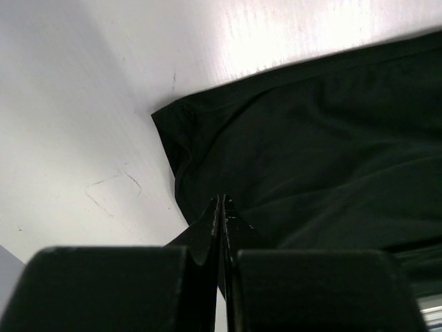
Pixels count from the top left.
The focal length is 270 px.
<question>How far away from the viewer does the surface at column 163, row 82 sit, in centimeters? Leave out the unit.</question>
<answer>17</answer>
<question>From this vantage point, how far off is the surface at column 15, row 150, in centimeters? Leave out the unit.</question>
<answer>19</answer>
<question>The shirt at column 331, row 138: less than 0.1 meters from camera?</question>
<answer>Nope</answer>
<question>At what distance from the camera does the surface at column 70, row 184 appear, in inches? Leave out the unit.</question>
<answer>8</answer>
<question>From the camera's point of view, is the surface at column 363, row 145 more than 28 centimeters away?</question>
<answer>Nope</answer>
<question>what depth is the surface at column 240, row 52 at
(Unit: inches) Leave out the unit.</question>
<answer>6</answer>
